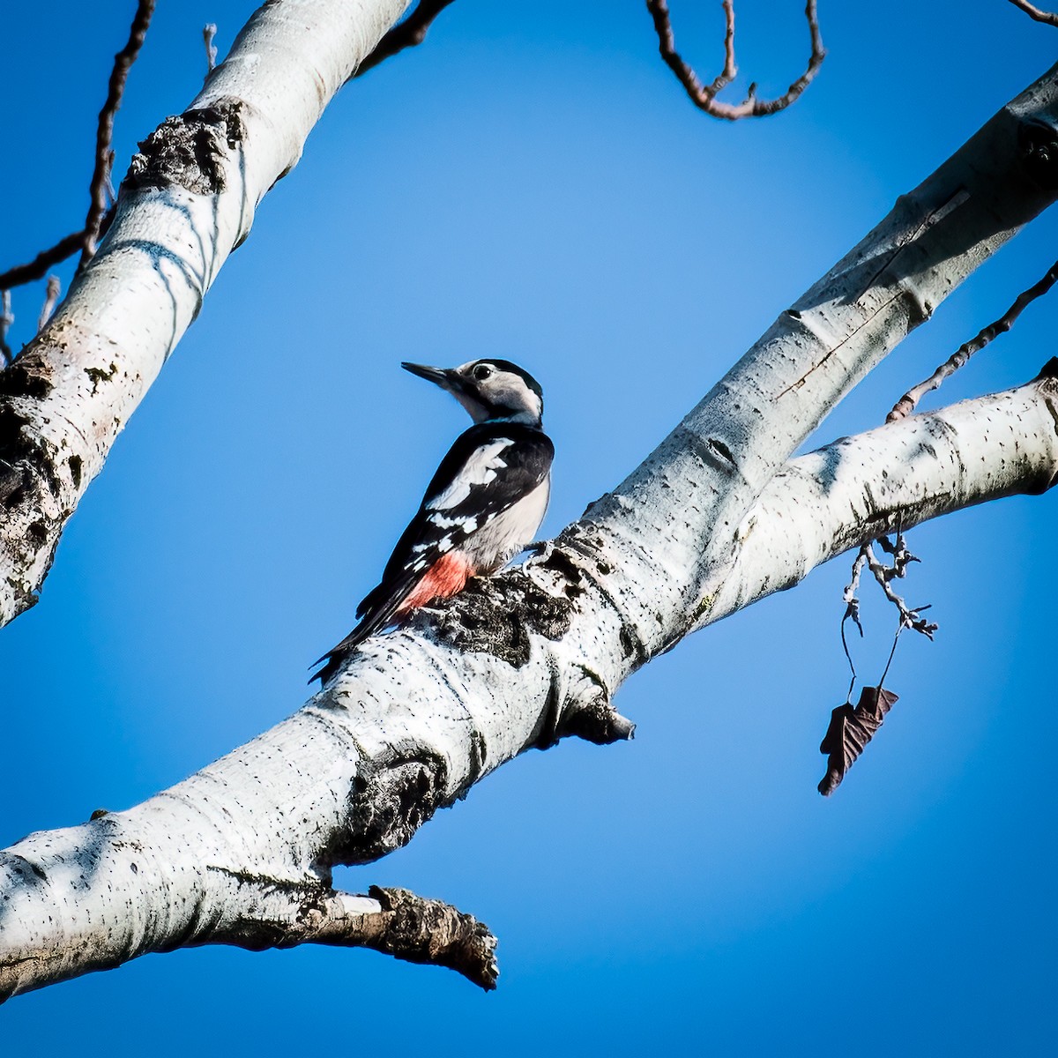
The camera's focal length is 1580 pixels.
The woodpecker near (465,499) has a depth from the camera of 70.1 cm.
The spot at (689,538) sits 39.5 cm from the camera.
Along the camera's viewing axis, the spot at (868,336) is 42.3 cm out.
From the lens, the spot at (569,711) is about 37.6 cm away.
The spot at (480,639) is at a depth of 36.8 cm.
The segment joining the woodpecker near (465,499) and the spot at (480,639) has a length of 33.6 cm.
